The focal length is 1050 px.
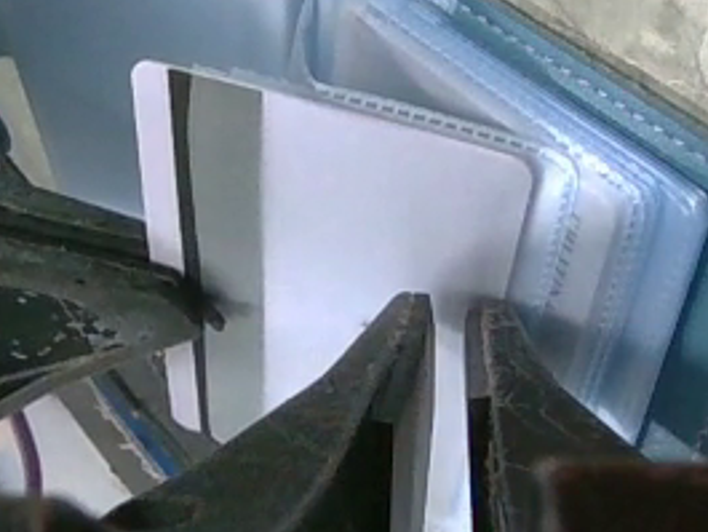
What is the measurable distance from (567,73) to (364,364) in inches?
1.69

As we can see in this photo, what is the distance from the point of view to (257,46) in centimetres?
16.4

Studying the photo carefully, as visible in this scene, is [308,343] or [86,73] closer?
[308,343]

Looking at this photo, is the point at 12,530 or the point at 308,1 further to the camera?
the point at 308,1

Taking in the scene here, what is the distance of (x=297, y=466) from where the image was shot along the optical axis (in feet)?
0.29

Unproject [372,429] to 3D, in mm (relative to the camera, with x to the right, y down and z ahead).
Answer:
(2, 14, 96)

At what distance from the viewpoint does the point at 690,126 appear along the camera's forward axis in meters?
0.12

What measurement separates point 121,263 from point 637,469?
143mm

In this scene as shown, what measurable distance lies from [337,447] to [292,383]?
0.297 ft

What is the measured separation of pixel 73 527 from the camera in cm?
3.5

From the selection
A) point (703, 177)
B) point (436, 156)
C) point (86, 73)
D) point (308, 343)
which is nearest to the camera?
point (703, 177)

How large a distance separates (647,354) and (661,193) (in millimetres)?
24

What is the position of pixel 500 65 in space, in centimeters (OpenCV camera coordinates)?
(1.9, -2.6, 13.3)

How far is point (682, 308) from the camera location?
0.12 m

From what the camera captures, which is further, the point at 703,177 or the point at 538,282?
the point at 538,282

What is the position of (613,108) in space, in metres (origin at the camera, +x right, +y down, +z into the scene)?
(0.031, -0.019, 0.121)

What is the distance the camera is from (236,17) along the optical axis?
0.16 m

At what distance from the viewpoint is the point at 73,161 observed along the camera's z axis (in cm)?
21.3

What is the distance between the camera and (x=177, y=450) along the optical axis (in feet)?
1.16

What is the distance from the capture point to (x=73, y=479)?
0.49 metres

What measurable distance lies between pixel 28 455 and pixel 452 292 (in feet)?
1.33

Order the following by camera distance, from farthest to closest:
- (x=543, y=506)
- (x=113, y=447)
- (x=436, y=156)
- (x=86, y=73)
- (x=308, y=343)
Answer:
(x=113, y=447)
(x=86, y=73)
(x=308, y=343)
(x=436, y=156)
(x=543, y=506)

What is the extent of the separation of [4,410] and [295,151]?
0.243 ft
